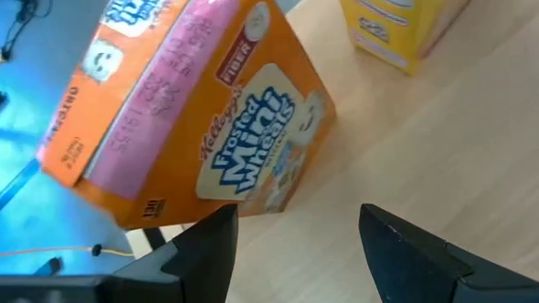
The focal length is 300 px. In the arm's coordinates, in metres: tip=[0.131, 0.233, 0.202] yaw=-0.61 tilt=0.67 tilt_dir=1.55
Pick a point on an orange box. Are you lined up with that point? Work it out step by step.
Orange box: pixel (194, 117)
Spot straight below the gripper: (340, 220)
Gap right in the image ≈ -0.012 m
Gap up in the image ≈ 0.024 m
Image right, in the arm's axes = (cos(yaw), sin(yaw)) = (cos(-0.61), sin(-0.61)) = (0.820, -0.573)
Image up, in the arm's axes = (-sin(yaw), cos(yaw)) = (0.573, 0.820)
Move = gap right · image right + gap up · image up = -0.012 · (0.820, -0.573) + 0.024 · (0.573, 0.820) = (0.004, 0.027) m
New position = tip + move = (0.131, 0.233) + (0.004, 0.027) = (0.135, 0.260) m
Length of the move = √(0.004² + 0.027²) = 0.027 m
Lined up (within 0.02 m)? 0.027 ≥ 0.02, so no
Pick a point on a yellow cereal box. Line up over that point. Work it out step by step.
Yellow cereal box: pixel (396, 27)
Spot straight below the gripper: (340, 220)
Gap right in the image ≈ 0.037 m
Gap up in the image ≈ 0.081 m
Image right, in the arm's axes = (cos(yaw), sin(yaw)) = (cos(-0.61), sin(-0.61)) = (0.820, -0.573)
Image up, in the arm's axes = (-sin(yaw), cos(yaw)) = (0.573, 0.820)
Move = gap right · image right + gap up · image up = 0.037 · (0.820, -0.573) + 0.081 · (0.573, 0.820) = (0.077, 0.045) m
New position = tip + move = (0.131, 0.233) + (0.077, 0.045) = (0.208, 0.278) m
Length of the move = √(0.077² + 0.045²) = 0.089 m
Lined up to begin with (within 0.02 m)? 0.089 ≥ 0.02, so no
